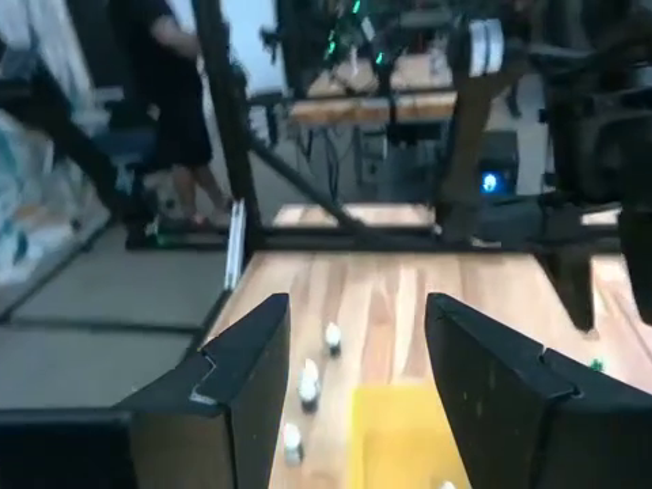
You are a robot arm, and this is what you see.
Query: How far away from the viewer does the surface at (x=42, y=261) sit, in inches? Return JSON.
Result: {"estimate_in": 105.0}
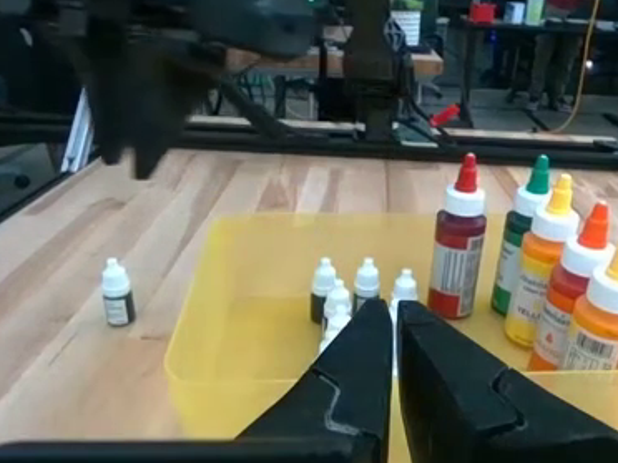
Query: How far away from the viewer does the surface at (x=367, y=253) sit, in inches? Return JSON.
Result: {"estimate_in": 16.0}
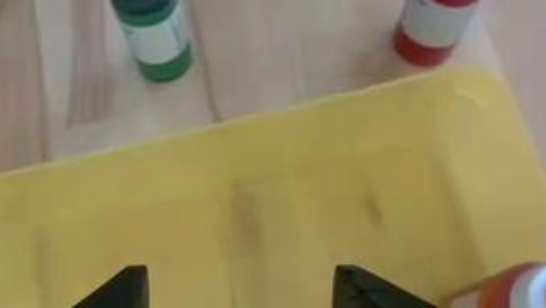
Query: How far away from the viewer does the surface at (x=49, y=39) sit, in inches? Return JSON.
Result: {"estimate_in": 14.0}
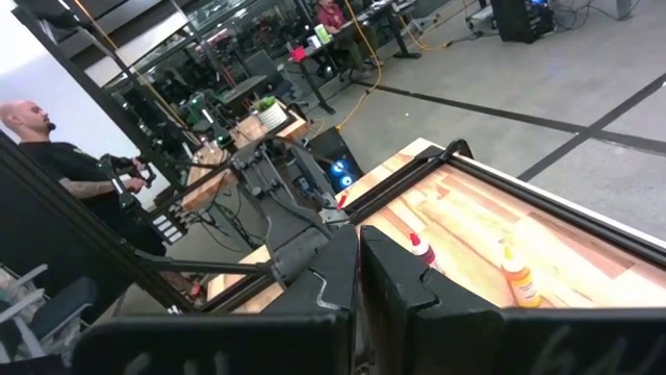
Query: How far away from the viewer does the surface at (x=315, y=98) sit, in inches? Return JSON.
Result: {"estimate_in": 205.8}
